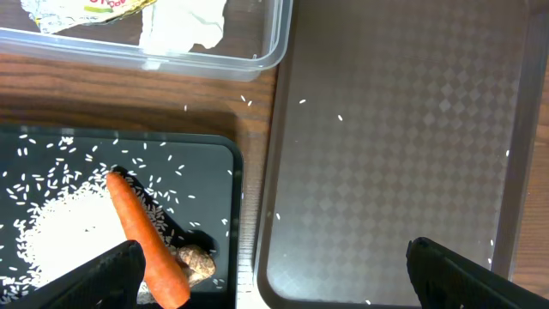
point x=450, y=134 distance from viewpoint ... 31.8 cm
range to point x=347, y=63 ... 29.9 cm
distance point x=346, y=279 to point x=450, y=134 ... 20.3 cm
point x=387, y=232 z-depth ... 31.4 cm
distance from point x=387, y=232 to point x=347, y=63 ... 19.3 cm
